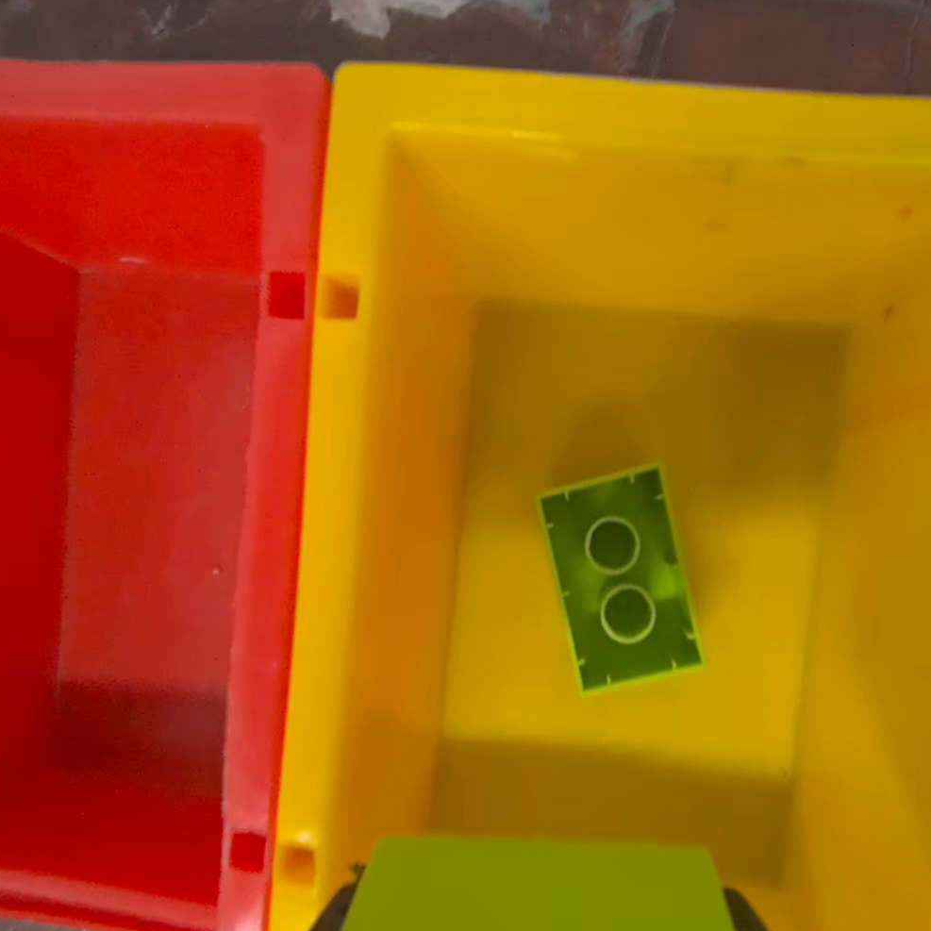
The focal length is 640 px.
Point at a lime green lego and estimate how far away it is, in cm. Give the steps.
Location: (630, 616)
Edges: (560, 592), (681, 564)
Span in the image = √((681 − 560)² + (592 − 564)²) = 124 px
Physical span ≈ 3.0 cm
Distance = focal length × physical span / span in the image = 640 × 3.0 / 124 = 15.5 cm
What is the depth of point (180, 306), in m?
0.19
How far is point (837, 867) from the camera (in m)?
0.14
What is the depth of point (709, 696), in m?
0.17
